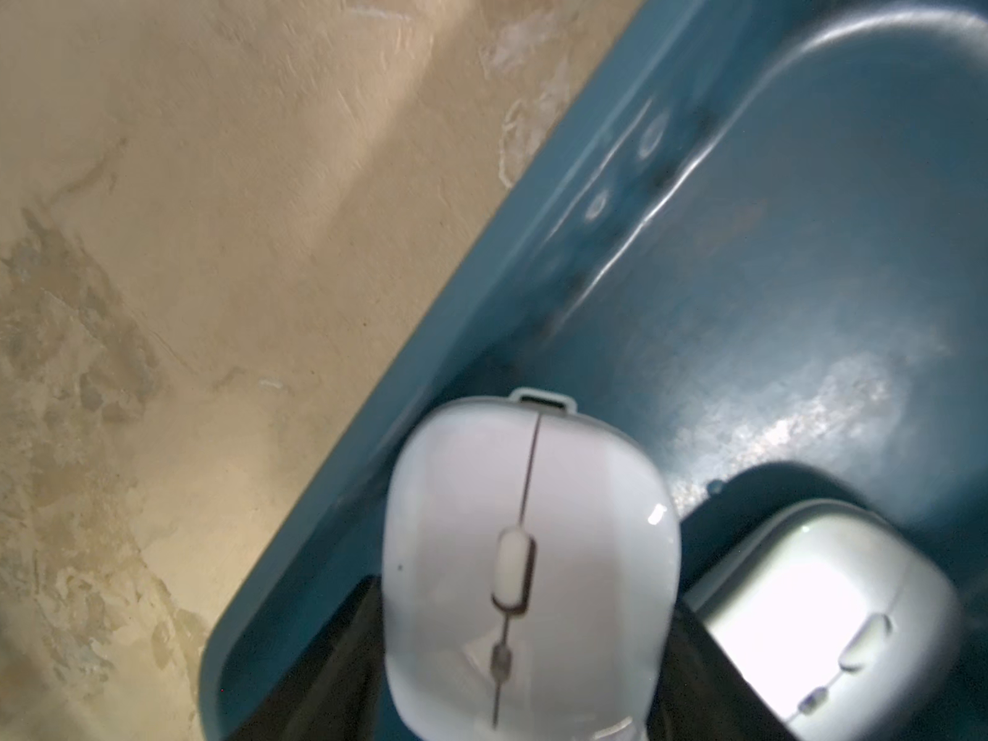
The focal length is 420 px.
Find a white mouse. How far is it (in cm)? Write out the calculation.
Position in the image: (532, 533)
Edge pixels: (383, 565), (679, 565)
Apparent span = 679 - 383 = 296 px
Physical span: about 5.5 cm
Distance from the camera = focal length * physical span / apparent span = 420 * 5.5 / 296 = 7.8 cm
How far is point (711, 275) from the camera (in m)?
0.100
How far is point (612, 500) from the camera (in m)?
0.073
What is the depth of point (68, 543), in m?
0.179
